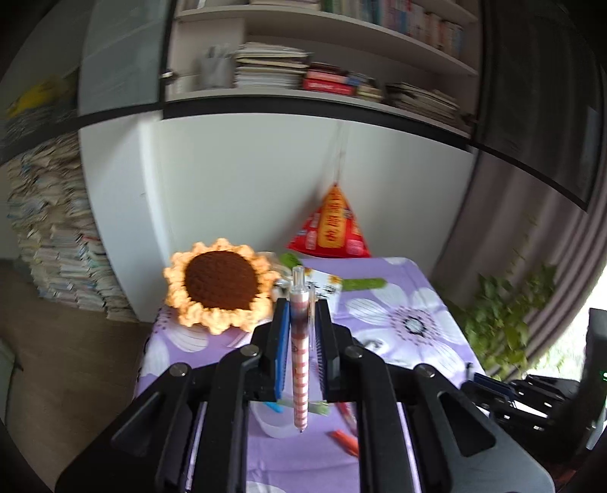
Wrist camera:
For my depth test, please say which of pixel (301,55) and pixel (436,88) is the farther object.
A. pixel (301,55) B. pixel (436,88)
B
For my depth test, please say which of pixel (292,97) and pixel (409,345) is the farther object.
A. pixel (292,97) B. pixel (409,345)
A
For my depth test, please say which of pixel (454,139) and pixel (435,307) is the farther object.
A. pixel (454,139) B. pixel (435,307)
A
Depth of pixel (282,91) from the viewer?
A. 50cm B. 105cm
A
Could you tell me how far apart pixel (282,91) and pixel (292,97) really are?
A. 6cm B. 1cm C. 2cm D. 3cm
D
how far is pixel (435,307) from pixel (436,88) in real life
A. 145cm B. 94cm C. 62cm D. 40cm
B
